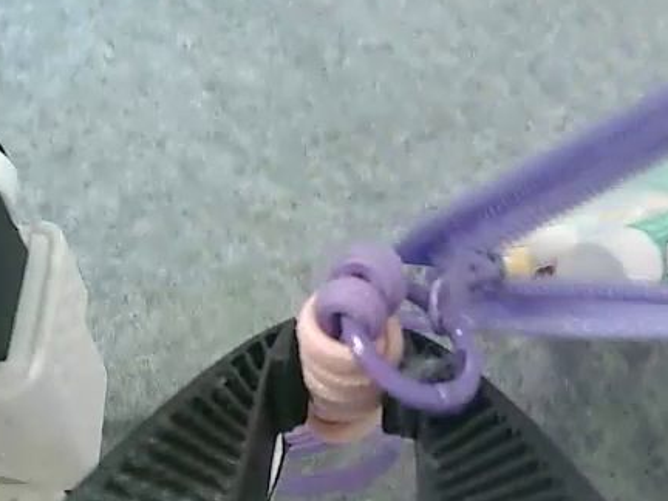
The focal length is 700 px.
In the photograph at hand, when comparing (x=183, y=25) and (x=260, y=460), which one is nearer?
(x=260, y=460)

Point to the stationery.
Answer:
(639,240)

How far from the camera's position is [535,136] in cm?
37.0

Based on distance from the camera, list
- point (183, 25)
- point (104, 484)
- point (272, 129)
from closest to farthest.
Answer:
point (104, 484)
point (272, 129)
point (183, 25)

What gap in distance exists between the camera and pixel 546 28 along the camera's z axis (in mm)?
431

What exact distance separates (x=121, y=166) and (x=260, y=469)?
0.267 meters

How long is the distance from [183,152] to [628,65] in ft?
0.892

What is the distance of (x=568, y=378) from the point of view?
0.283 m

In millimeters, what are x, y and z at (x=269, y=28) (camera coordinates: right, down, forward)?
(-38, -133, 415)

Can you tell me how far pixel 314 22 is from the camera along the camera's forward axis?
1.379ft

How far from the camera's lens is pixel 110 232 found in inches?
12.53

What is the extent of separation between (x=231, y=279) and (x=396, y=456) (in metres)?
0.103

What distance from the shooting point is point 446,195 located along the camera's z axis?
0.340 m

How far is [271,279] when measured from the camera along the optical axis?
1.007 feet

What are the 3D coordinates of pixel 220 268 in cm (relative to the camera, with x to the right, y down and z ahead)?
(-4.9, 0.8, 30.9)

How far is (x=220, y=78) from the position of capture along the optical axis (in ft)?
1.266

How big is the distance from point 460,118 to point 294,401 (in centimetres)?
28.6

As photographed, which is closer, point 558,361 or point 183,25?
point 558,361
